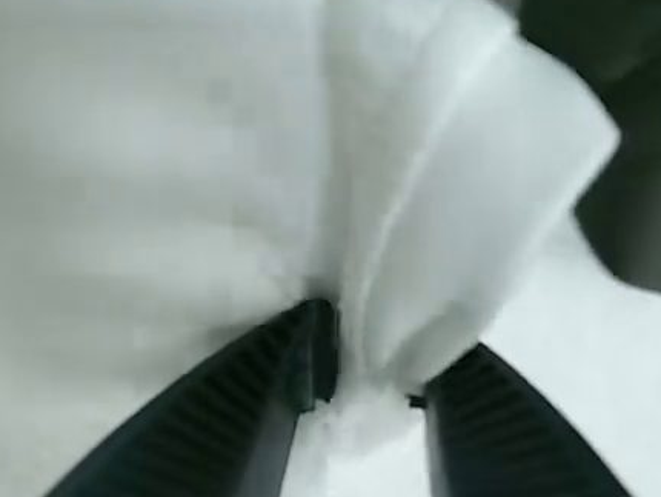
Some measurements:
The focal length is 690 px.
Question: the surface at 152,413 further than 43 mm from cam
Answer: yes

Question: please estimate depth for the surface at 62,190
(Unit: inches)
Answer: ~4.8 in

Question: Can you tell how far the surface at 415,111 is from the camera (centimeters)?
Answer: ~10.5 cm

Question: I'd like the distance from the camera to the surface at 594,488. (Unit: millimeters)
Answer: ~85 mm

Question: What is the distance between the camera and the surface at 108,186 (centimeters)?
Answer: ~12.1 cm

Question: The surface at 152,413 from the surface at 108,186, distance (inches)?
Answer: ~1.6 in

